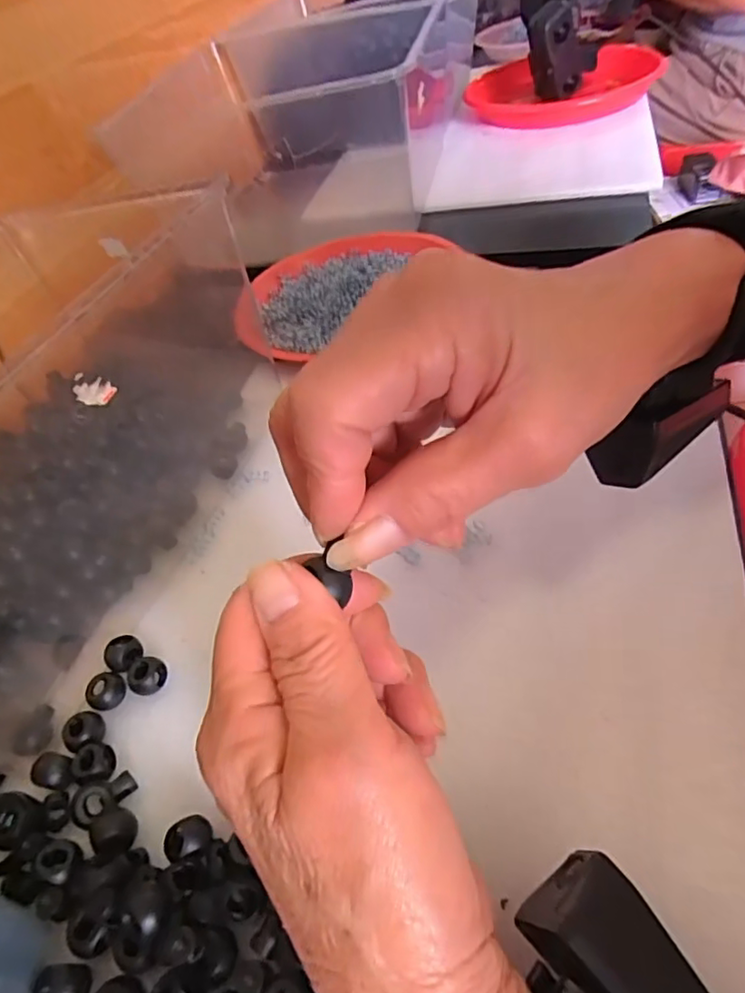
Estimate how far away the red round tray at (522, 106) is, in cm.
100.1
